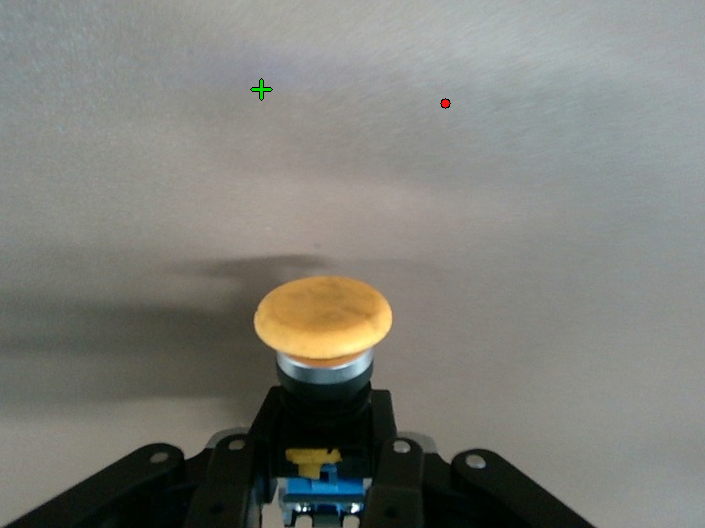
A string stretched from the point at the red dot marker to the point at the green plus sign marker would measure six centimetres.
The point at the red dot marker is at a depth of fourteen centimetres.
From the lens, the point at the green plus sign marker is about thirteen centimetres away.
